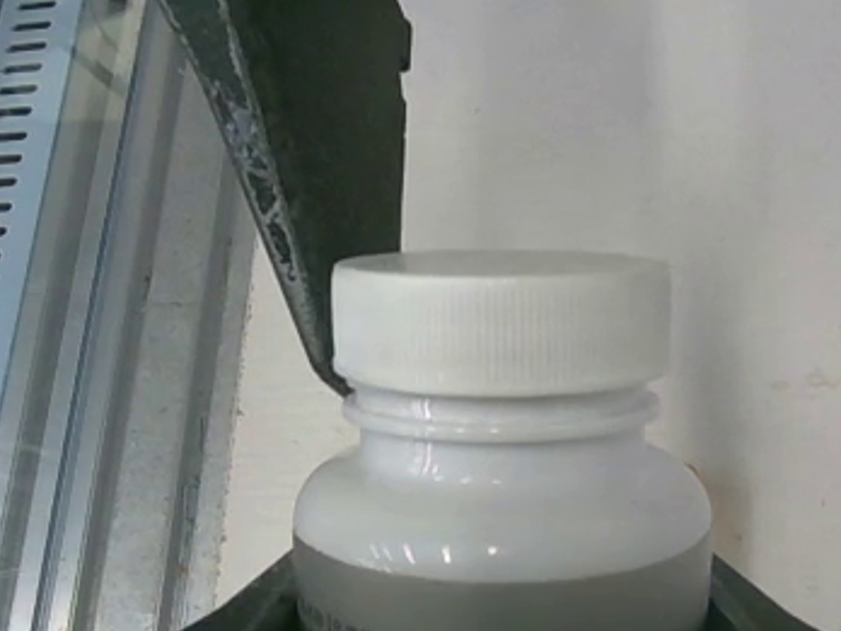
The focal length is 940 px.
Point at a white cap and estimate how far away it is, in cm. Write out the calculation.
Pixel: (428, 322)
Opposite edges: (334, 323), (668, 323)
Apparent size = 668 - 334 = 334 px
Physical size ≈ 3.6 cm
Depth = focal length * physical size / apparent size = 940 * 3.6 / 334 = 10.1 cm
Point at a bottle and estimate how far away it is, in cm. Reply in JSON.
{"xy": [503, 557], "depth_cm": 9.3}
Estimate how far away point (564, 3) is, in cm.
37.5
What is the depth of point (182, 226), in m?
0.357
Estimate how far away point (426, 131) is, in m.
0.360
